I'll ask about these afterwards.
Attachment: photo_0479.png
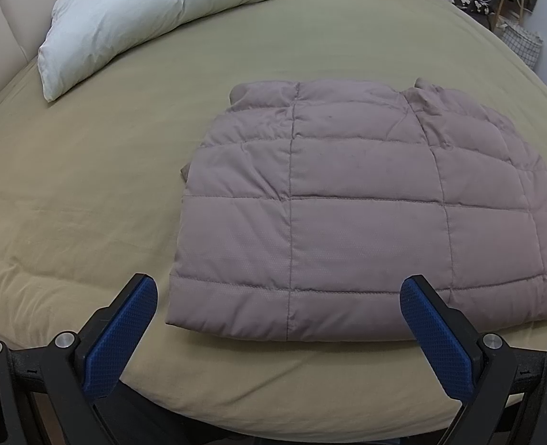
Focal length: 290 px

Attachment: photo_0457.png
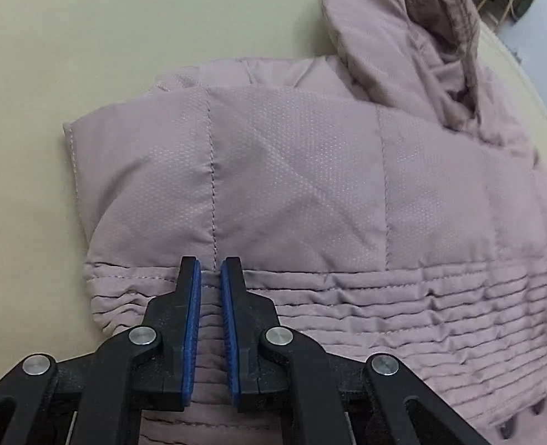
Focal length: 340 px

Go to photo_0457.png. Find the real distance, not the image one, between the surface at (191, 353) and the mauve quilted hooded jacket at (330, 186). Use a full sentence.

From the surface at (191, 353) to the mauve quilted hooded jacket at (330, 186) it is 87 millimeters.

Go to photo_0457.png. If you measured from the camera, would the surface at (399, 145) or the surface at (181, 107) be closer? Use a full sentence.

Of the surface at (399, 145) and the surface at (181, 107), the lower depth value goes to the surface at (181, 107).

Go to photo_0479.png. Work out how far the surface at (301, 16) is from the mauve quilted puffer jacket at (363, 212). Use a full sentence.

distance from the surface at (301, 16) to the mauve quilted puffer jacket at (363, 212) is roughly 591 millimeters

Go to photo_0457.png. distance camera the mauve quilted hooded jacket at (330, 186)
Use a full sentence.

The mauve quilted hooded jacket at (330, 186) appears at a camera distance of 138 millimeters.

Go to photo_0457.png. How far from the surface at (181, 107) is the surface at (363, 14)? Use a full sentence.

The surface at (363, 14) and the surface at (181, 107) are 193 millimeters apart.

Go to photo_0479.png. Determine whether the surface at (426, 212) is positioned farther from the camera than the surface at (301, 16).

No

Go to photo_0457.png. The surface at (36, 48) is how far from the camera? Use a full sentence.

Relative to the camera, the surface at (36, 48) sits at a depth of 168 millimeters.

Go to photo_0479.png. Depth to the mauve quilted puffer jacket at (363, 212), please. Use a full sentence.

The mauve quilted puffer jacket at (363, 212) appears at a camera distance of 212 millimeters.

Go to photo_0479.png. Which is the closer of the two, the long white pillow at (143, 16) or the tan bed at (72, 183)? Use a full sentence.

In the depth comparison of the long white pillow at (143, 16) and the tan bed at (72, 183), the closer one is the tan bed.

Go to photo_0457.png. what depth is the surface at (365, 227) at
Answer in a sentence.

The camera's distance to the surface at (365, 227) comes out to 138 millimeters.

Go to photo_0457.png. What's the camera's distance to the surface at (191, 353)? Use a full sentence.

The estimated depth of the surface at (191, 353) from the camera is 79 millimeters.

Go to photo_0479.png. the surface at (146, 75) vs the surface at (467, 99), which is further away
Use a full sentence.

Seen from the camera, of the surface at (146, 75) and the surface at (467, 99) the further one is the surface at (146, 75).

